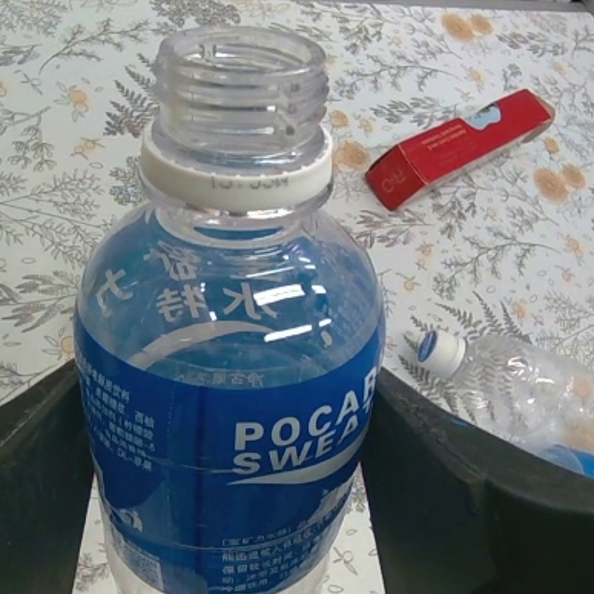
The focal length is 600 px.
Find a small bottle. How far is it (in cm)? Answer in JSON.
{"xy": [231, 327], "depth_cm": 9.5}
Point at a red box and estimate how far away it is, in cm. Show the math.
Position in the image: (432, 155)
Edges: (447, 122), (470, 165)
Size in the image = sqrt((470 - 447)**2 + (165 - 122)**2) = 49 px
True size ~ 4.2 cm
Distance = focal length * true size / size in the image = 600 * 4.2 / 49 = 51.4 cm
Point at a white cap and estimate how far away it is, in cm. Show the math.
Position in the image: (441, 350)
Edges: (420, 343), (461, 363)
Size in the image = sqrt((461 - 420)**2 + (363 - 343)**2) = 46 px
True size ~ 3.1 cm
Distance = focal length * true size / size in the image = 600 * 3.1 / 46 = 40.4 cm
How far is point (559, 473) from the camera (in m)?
0.079
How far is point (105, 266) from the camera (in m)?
0.106
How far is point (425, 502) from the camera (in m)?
0.092
